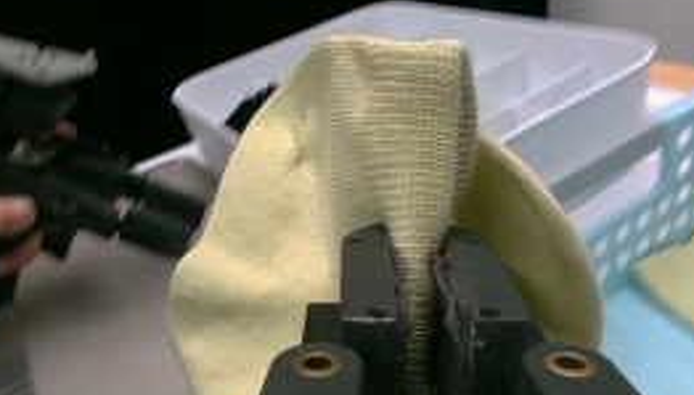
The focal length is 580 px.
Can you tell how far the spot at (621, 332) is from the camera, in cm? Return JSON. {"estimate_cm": 26}
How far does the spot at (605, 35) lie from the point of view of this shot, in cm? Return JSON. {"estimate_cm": 39}
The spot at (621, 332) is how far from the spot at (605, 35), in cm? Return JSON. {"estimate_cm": 22}
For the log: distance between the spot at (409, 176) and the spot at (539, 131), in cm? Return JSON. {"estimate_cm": 23}
